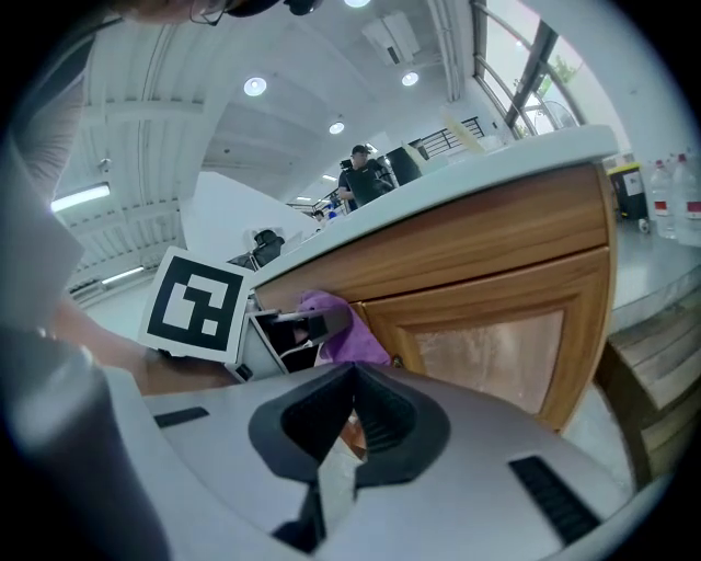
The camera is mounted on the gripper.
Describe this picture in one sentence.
A wide fisheye view from a gripper shows a wooden cabinet with a pale countertop, a purple cloth beside it, and a person in dark clothes in the background of a bright white room.
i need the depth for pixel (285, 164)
656.9 centimeters
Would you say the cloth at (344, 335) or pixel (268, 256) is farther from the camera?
pixel (268, 256)
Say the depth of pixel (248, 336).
9.6 centimeters
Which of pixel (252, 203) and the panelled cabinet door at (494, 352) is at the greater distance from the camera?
pixel (252, 203)
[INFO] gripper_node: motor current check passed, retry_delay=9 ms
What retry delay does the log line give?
The retry delay is 9 ms.
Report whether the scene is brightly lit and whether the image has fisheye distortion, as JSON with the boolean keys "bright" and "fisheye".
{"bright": true, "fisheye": true}
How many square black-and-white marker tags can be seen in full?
There is one square black-and-white marker tag.
